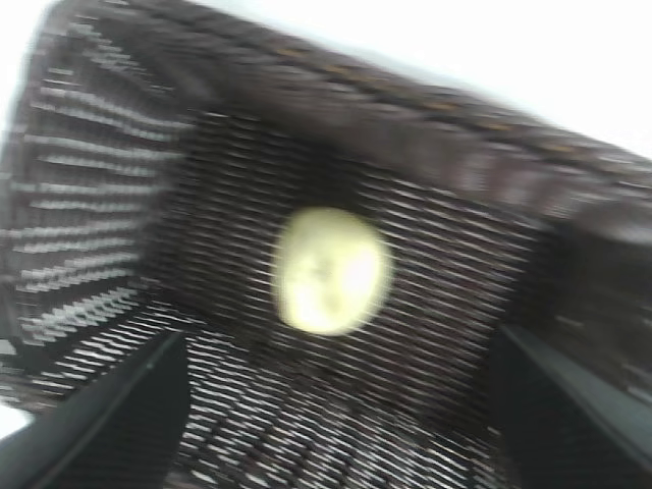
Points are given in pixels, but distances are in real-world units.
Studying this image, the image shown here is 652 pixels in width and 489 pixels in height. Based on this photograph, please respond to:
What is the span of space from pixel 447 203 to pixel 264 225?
10.9 cm

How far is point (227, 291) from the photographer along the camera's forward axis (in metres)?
0.318

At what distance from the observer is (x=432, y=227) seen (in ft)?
0.900

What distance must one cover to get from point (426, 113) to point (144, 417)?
164mm

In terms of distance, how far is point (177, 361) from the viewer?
4.48 inches

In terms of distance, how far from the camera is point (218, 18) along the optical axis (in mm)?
215

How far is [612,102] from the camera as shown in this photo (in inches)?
9.72

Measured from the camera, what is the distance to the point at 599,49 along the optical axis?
250mm

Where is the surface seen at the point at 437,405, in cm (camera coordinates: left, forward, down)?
(-5.5, 27.0, 8.9)

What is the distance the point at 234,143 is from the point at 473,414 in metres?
0.203

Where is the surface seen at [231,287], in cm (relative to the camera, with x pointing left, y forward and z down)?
(5.9, 31.8, 3.3)

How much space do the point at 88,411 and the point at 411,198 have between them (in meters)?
0.216

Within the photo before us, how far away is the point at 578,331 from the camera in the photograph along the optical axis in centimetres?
24.5

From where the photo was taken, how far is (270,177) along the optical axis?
312 millimetres

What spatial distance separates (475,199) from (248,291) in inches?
5.58

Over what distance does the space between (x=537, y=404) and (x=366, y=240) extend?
0.189 metres

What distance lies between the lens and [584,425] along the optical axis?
83 millimetres

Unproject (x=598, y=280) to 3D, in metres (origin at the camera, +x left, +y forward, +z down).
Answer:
(-0.124, 0.242, 0.022)
